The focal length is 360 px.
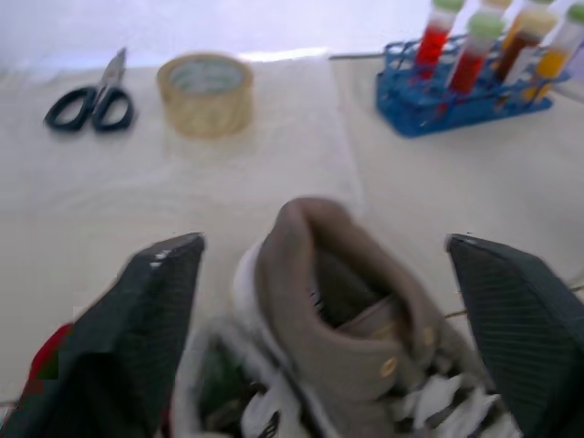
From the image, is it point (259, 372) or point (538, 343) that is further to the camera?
point (259, 372)

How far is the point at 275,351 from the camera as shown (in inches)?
7.07

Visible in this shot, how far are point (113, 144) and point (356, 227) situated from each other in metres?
0.263

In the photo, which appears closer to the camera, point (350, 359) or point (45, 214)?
point (350, 359)

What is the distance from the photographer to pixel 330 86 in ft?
1.466

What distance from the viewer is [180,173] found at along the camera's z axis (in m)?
0.324

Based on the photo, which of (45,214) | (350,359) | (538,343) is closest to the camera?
(538,343)

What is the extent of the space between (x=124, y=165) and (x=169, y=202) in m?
0.064

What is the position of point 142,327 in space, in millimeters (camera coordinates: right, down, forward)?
(-27, 20, 64)

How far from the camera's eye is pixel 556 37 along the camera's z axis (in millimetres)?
418

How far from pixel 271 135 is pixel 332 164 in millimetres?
73

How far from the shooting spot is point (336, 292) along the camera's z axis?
7.73 inches

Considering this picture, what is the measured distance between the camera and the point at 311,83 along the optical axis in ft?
1.460

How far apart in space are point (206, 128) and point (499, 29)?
0.304m

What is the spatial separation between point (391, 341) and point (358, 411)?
0.034 meters

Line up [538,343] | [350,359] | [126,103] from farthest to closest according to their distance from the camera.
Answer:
[126,103]
[350,359]
[538,343]

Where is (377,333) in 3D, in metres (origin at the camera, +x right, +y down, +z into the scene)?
(0.039, 0.054, 0.167)

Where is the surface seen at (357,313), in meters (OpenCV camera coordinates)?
(0.034, 0.051, 0.190)

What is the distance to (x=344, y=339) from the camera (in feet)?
0.519

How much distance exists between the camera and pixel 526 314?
6.8cm

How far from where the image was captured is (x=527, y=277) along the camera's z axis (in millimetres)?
69

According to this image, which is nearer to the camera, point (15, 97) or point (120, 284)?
point (120, 284)

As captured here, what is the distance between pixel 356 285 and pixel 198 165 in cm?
20.5
